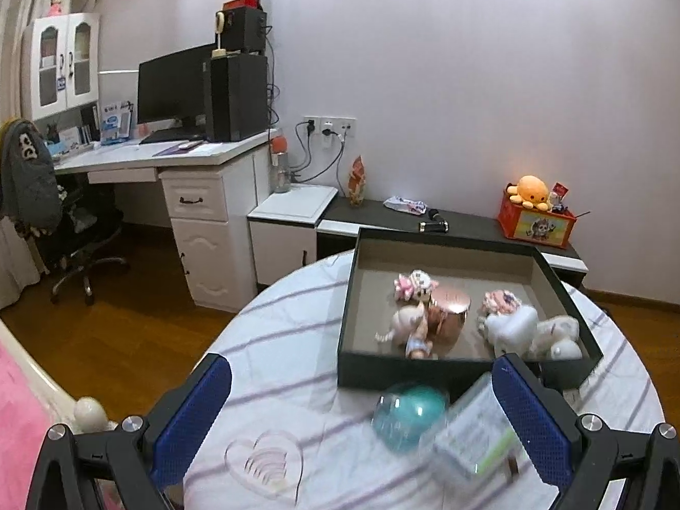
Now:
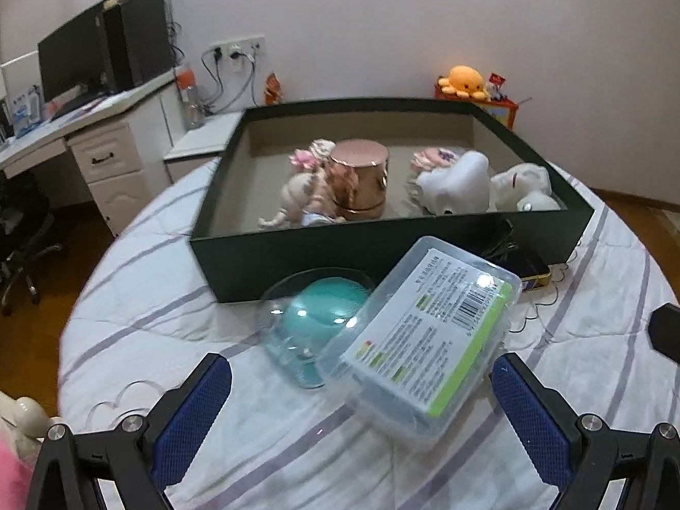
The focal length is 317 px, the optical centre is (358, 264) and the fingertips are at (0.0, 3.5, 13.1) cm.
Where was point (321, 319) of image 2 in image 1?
[416, 413]
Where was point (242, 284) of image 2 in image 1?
[363, 382]
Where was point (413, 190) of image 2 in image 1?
[481, 324]
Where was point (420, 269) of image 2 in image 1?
[482, 395]
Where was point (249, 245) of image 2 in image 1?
[377, 362]
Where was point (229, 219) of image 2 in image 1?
[351, 328]
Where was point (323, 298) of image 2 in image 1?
[418, 398]
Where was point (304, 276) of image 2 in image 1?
[407, 384]
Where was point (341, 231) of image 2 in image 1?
[438, 364]
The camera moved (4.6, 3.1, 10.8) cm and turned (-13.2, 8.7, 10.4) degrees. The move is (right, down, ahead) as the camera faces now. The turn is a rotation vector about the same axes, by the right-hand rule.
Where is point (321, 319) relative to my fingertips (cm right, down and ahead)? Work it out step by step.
Same point in image 1: (416, 413)
Lens distortion: too large to triangulate
Estimated depth ≈ 16.0 cm
Right of the camera = (x - centre x) · depth / focal length = (321 - 358) · 16.0 / 317 = -1.9 cm
Down from the camera = (y - centre y) · depth / focal length = (319 - 264) · 16.0 / 317 = 2.8 cm
From the fingertips = (right, down, depth) - fingertips = (-1.9, 2.8, 16.0) - (0.0, 3.5, 13.1) = (-1.9, -0.7, 2.9) cm
Between the fingers? no
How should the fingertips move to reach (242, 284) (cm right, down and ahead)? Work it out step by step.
Same point in image 1: (363, 382)
Lens distortion: too large to triangulate
Estimated depth ≈ 18.8 cm
Right of the camera ≈ -7.3 cm
Down from the camera ≈ 1.2 cm
From the fingertips = (right, down, depth) - fingertips = (-7.3, 1.2, 18.8) - (0.0, 3.5, 13.1) = (-7.3, -2.3, 5.7) cm
Between the fingers? no
